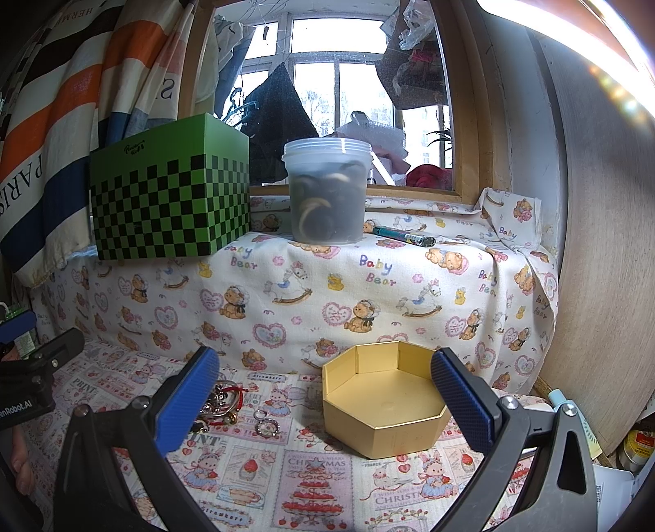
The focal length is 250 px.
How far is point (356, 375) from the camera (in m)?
0.26
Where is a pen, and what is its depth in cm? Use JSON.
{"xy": [403, 235], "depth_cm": 25.8}
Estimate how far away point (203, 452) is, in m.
0.15
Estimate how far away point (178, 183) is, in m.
0.19
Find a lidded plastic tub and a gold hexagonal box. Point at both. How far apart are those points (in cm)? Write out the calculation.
Lidded plastic tub: pixel (328, 192), depth ≈ 22.9 cm
Gold hexagonal box: pixel (385, 405), depth ≈ 21.0 cm
Gap across the image ≈ 20.9 cm
Depth gap = 22.9 − 21.0 = 1.9 cm
Total distance = √(gap across the image² + depth gap²) = √(20.9² + 1.9²) = 21.0 cm
